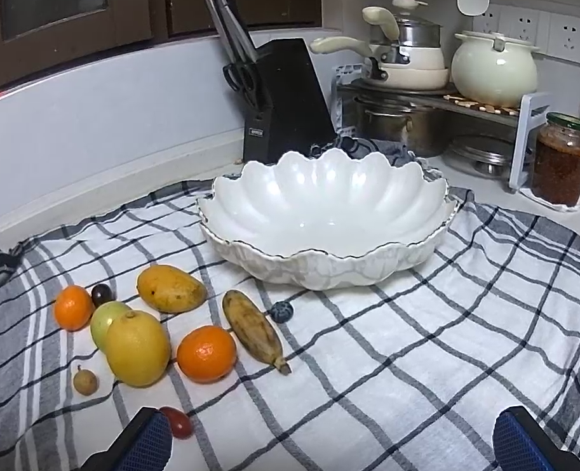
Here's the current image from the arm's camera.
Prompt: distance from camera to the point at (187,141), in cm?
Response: approximately 70.4 centimeters

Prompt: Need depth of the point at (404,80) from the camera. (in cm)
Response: approximately 67.1 centimeters

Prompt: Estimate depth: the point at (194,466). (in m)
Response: approximately 0.229 meters

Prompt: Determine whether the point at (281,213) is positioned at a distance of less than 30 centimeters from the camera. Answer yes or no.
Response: no

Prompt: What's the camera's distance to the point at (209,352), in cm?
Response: approximately 28.1 centimeters

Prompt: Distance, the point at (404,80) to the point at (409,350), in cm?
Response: approximately 54.5 centimeters

